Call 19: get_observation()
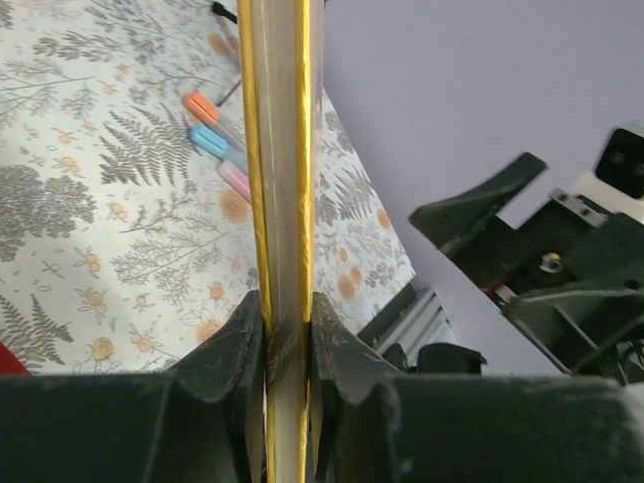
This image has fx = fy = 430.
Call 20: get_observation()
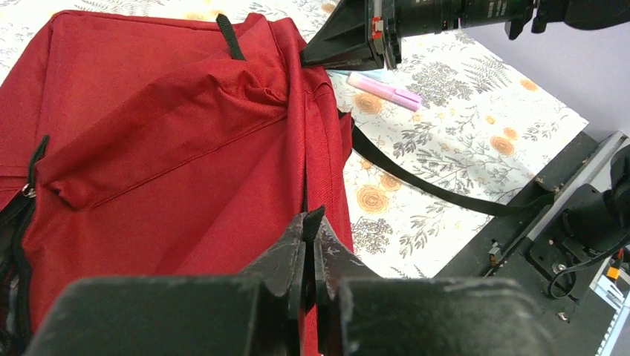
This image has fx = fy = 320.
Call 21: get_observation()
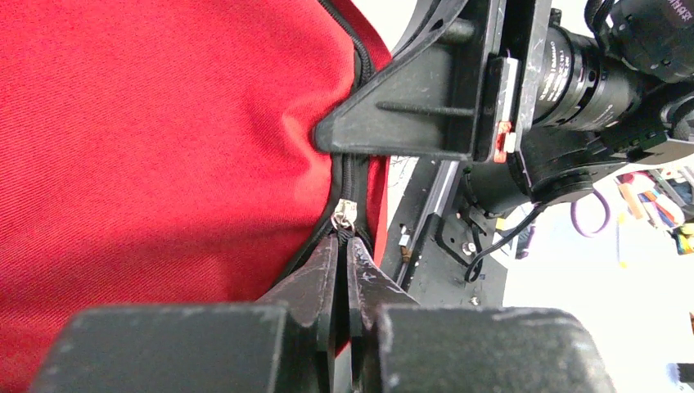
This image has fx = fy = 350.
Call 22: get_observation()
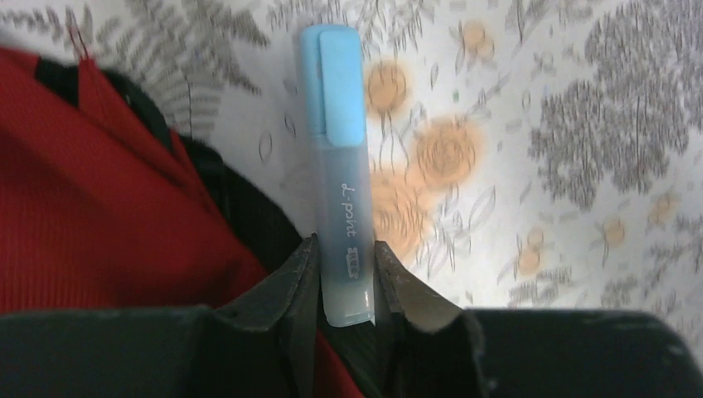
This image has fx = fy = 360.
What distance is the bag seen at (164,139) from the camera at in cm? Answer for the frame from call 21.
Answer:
17.0
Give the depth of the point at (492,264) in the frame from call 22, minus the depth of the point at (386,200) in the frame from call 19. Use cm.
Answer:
-69.7
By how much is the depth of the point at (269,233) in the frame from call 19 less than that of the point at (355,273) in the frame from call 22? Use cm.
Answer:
4.9
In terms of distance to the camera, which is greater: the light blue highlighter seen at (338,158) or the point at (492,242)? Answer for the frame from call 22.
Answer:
point at (492,242)
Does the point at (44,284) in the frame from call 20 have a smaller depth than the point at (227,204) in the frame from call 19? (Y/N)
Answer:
Y
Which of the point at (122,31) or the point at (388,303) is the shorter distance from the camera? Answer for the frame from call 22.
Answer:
point at (388,303)
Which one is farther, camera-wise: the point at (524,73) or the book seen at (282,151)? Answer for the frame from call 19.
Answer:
point at (524,73)
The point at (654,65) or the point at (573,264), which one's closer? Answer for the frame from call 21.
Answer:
point at (654,65)
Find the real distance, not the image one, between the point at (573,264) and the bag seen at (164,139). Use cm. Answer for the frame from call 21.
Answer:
52.6
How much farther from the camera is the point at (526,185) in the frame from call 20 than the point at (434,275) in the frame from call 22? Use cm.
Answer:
29.5
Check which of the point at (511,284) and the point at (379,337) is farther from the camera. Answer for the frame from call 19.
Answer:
point at (379,337)
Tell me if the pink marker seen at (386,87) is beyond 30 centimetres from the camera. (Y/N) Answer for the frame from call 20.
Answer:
Y
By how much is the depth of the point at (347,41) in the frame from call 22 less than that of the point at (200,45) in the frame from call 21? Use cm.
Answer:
4.3
